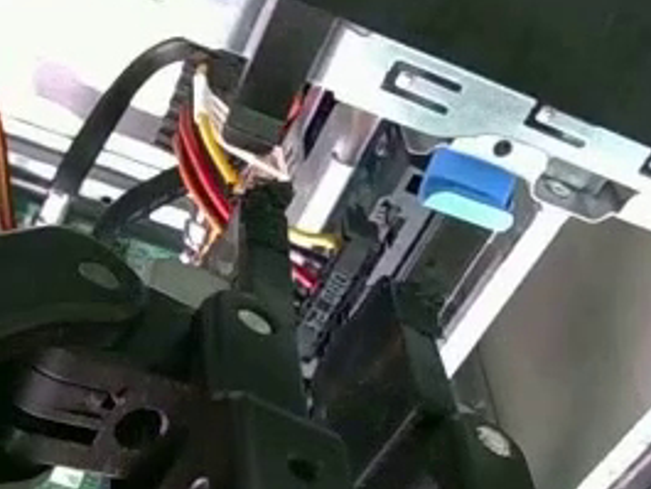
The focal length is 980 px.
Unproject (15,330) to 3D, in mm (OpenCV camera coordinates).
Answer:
(-30, 8, 92)

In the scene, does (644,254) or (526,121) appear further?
(644,254)

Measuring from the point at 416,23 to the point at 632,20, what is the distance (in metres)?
0.03

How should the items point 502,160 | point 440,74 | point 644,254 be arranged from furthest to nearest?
point 644,254
point 502,160
point 440,74

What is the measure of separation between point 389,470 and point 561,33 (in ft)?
0.22

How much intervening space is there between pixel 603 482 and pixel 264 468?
144 millimetres

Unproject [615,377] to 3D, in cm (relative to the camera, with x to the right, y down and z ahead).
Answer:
(7.2, 3.4, 24.8)

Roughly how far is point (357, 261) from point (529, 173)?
36 millimetres

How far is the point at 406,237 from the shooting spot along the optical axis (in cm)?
18.8

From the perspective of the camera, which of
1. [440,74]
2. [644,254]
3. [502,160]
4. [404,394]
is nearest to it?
[404,394]

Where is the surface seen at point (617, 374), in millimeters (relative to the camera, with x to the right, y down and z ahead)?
(72, 33, 247)

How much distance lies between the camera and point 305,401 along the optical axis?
10.5 centimetres

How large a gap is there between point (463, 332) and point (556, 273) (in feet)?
0.35

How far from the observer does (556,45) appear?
14.8 cm

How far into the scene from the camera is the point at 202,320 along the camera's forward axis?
0.11m

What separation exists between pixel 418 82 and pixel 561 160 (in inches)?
1.48

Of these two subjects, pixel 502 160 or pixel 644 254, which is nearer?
pixel 502 160

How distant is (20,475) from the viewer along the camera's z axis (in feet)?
0.33

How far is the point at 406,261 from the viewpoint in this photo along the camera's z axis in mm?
191

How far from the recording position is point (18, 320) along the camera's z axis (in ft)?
0.30

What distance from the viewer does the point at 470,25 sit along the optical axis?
0.476 ft

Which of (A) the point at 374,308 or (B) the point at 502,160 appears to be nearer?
(A) the point at 374,308

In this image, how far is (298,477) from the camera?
0.293 ft
